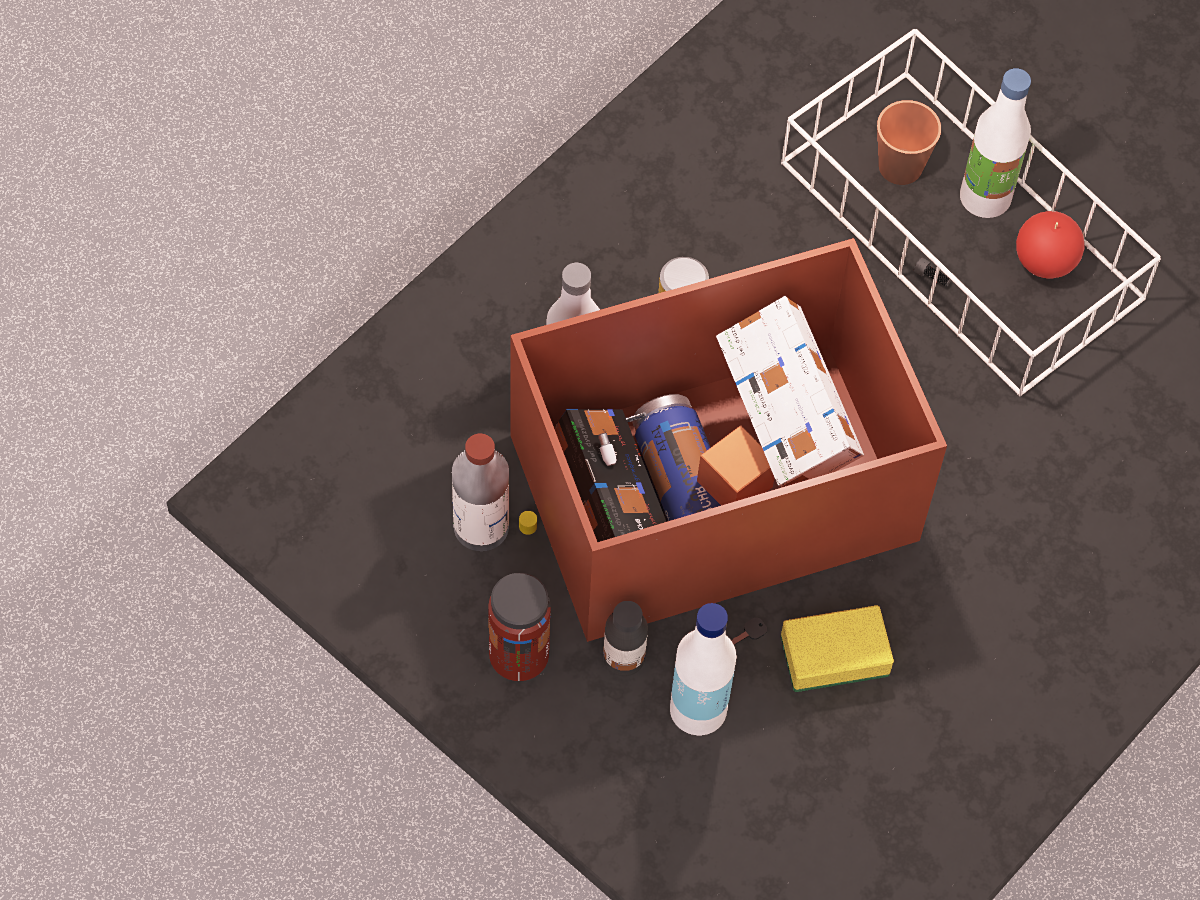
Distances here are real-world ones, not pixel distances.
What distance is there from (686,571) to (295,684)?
1.142m

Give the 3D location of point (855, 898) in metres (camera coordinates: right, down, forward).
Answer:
(0.259, 0.455, 2.934)

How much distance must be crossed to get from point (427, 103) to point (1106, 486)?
162.4cm

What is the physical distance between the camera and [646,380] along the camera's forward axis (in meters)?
3.147

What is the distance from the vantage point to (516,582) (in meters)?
2.927

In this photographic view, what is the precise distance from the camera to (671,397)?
3.118 m

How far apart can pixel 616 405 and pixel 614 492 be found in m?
0.169

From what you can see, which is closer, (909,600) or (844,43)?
(909,600)

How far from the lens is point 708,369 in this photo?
3.174m

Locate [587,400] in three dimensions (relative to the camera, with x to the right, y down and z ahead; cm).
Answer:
(-1.4, -5.4, 314.2)

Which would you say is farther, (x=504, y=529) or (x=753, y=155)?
(x=753, y=155)

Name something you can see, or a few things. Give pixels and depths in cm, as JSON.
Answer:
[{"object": "jar", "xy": [674, 454], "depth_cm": 308.2}, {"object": "key", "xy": [752, 630], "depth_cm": 306.5}]

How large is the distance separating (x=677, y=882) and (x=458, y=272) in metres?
0.758

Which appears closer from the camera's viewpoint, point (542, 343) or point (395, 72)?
point (542, 343)

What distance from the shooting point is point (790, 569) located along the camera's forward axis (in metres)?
3.073

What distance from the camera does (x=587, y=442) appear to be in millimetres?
3060

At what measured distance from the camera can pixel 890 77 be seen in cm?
340.7

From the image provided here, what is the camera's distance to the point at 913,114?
3.307 metres
